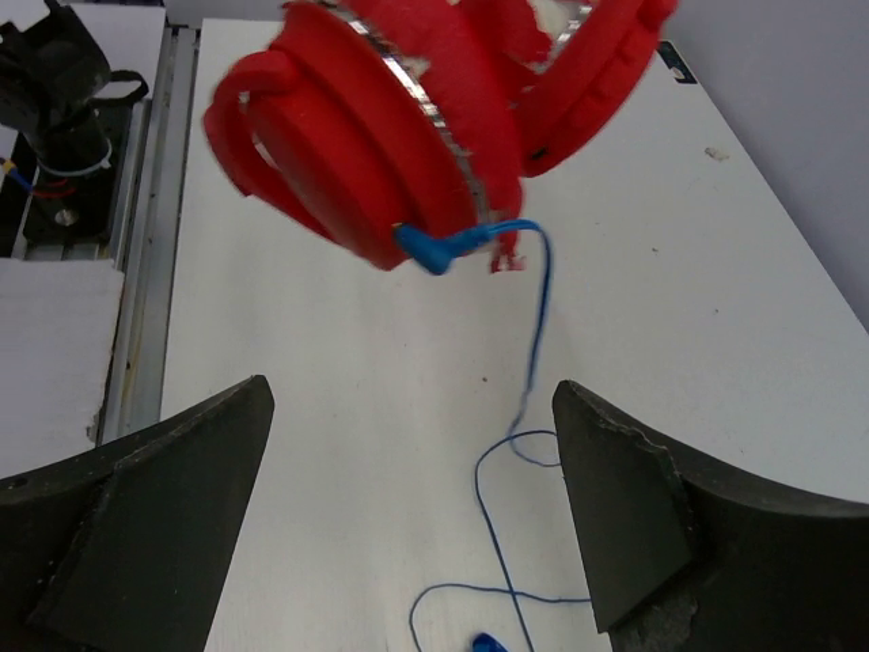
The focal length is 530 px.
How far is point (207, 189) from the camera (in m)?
0.541
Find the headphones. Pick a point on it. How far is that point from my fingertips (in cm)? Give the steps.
Where the fingertips would meet: pixel (412, 393), depth ≈ 14.9 cm
Headphones: pixel (384, 114), depth ≈ 11.5 cm
Forward = object depth − fingertip depth = 11.5 − 14.9 = -3.4 cm
Right of the fingertips ≈ -0.5 cm
Down from the fingertips ≈ -6.4 cm
Distance = √(forward² + right² + down²) = √((-3.4)² + (-0.5)² + (-6.4)²) = 7.3 cm
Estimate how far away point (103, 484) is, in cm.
7.6
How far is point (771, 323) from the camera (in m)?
0.549
